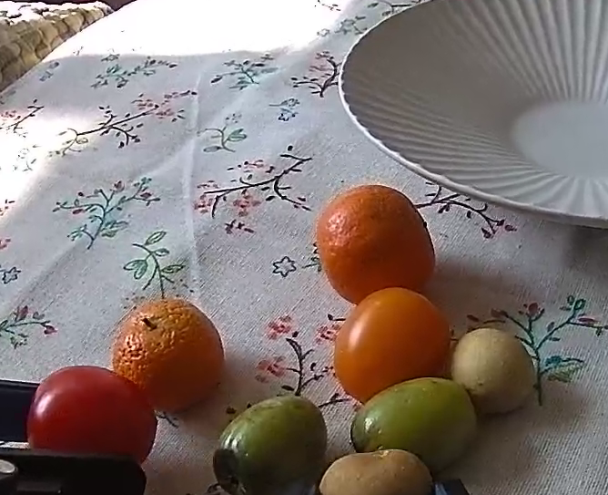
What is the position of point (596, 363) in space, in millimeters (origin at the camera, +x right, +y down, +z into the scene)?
(91, 35, 195)

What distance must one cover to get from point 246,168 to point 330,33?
0.512 feet

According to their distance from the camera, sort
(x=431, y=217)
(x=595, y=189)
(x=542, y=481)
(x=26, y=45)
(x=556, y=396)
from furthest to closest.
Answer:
1. (x=26, y=45)
2. (x=431, y=217)
3. (x=595, y=189)
4. (x=556, y=396)
5. (x=542, y=481)

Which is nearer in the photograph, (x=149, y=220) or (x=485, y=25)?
(x=149, y=220)

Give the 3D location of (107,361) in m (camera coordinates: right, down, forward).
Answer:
(-0.072, 0.040, 0.236)

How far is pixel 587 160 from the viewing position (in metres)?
0.270

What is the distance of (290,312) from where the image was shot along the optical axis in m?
0.240

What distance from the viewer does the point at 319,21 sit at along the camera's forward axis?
433 millimetres

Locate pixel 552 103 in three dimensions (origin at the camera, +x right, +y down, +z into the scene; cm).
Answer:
(11.7, -7.2, 30.7)

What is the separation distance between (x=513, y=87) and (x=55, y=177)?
23.4 centimetres

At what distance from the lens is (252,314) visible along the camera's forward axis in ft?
0.797

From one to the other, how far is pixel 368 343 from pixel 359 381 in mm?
12

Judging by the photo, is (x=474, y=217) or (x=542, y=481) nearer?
(x=542, y=481)

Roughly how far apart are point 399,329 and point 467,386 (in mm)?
26

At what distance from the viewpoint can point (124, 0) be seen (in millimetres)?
1595

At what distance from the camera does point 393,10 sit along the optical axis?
0.429m

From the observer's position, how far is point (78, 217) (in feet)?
1.017

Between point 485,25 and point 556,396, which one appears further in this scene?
point 485,25

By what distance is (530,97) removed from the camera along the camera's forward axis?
0.309 metres

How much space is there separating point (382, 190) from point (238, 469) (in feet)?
0.341

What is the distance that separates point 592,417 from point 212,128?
9.48 inches

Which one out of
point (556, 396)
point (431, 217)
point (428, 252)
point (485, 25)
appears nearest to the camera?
point (556, 396)

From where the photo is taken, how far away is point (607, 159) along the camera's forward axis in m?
0.270
